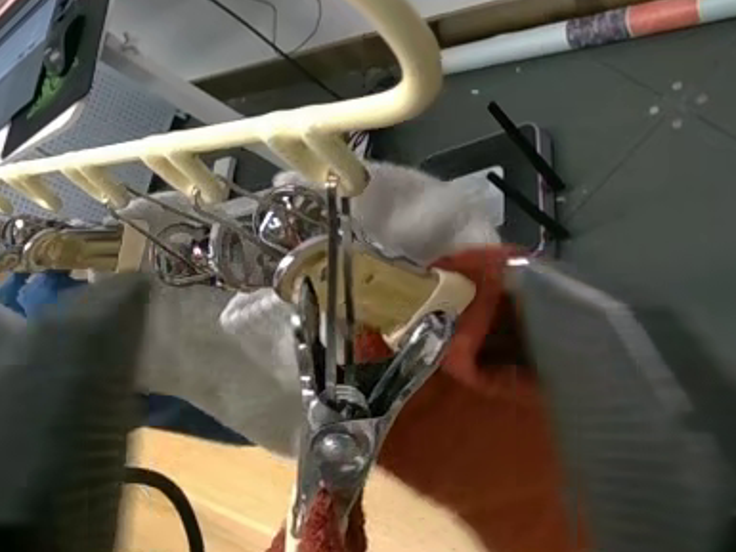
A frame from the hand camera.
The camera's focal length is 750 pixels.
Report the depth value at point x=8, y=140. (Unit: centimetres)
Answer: It's about 114.2cm away.
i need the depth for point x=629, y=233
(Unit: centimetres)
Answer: 108.0cm.
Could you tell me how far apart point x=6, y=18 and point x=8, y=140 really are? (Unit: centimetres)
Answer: approx 33.3cm
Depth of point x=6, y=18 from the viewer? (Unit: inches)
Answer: Estimated at 51.6in.
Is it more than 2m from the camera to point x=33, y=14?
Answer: No.
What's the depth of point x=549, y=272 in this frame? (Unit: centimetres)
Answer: Approximately 10.5cm.
